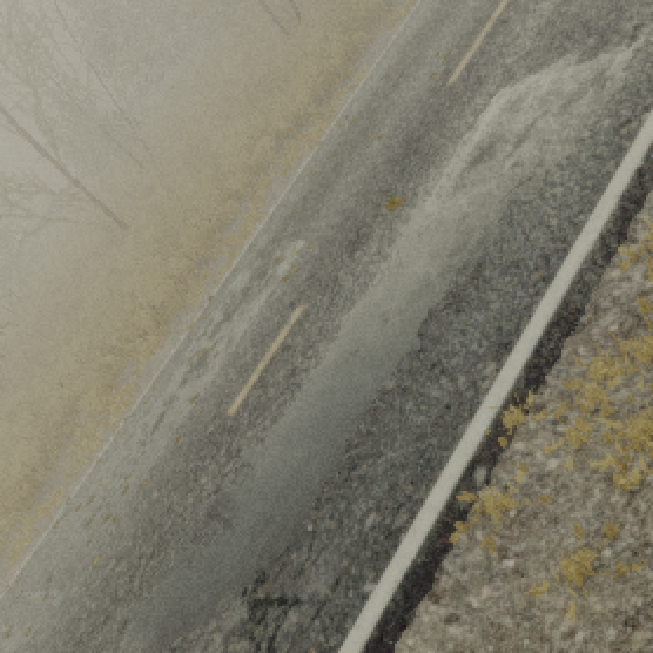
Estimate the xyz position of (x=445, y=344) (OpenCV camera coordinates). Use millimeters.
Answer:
(968, 179, 6155)

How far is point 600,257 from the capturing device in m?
5.66

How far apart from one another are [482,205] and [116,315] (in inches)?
352

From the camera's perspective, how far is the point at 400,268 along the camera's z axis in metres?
7.56

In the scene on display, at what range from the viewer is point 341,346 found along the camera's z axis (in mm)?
7343

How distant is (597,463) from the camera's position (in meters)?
4.31

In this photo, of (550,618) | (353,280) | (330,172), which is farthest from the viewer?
(330,172)

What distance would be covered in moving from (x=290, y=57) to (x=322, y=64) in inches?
147

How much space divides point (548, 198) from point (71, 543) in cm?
684

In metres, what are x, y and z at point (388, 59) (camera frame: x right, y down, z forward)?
(1.04, -4.11, 13.21)

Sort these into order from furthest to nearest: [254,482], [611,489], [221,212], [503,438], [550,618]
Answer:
[221,212], [254,482], [503,438], [611,489], [550,618]

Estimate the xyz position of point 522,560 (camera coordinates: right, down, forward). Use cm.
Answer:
(118, 141, 429)

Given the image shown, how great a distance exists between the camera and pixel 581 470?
14.6 ft

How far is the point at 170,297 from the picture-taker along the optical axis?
13.6m

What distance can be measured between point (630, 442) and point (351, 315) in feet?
12.4

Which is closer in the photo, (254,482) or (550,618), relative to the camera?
(550,618)

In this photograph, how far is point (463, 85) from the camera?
9584 mm

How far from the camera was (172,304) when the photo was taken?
1366 centimetres

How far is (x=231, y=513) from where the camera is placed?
6.69 m

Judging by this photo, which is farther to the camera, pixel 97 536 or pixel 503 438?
pixel 97 536

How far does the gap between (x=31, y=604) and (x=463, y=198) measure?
22.4 ft

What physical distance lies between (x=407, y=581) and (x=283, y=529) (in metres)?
1.56

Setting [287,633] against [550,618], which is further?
[287,633]
